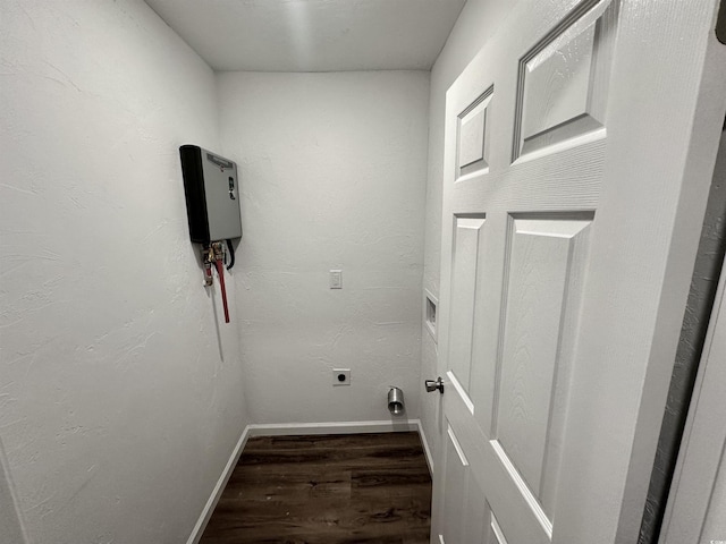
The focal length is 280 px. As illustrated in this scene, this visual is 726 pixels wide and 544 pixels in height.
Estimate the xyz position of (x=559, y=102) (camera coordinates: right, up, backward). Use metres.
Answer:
(0.31, 0.26, -0.44)

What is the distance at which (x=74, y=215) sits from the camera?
76 centimetres

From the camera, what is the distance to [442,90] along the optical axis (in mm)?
1312

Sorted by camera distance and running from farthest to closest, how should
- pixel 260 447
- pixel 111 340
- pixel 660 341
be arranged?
pixel 260 447, pixel 111 340, pixel 660 341

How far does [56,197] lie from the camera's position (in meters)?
0.71

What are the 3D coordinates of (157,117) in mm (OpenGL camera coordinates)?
(-790, 594, -1075)

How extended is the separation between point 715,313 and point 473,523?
2.60 ft

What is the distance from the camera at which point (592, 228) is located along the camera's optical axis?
38cm

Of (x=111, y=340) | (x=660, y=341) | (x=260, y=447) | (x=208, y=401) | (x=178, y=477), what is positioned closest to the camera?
(x=660, y=341)

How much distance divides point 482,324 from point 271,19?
4.44ft

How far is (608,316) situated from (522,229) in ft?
0.75

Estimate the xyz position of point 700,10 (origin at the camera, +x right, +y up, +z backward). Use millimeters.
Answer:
(307, 238, -255)

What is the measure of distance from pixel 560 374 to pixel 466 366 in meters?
0.36

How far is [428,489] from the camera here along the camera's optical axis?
152cm

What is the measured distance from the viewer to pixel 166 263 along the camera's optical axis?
1.11 meters

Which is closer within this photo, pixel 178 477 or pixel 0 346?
pixel 0 346

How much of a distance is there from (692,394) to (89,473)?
132 centimetres

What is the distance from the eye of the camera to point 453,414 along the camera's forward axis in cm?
89

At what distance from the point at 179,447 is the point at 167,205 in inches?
39.5

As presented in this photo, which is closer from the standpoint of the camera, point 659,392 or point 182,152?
point 659,392

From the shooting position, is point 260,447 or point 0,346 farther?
point 260,447

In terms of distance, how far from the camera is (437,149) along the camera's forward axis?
1407 millimetres

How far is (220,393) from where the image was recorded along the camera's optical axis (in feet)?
4.99
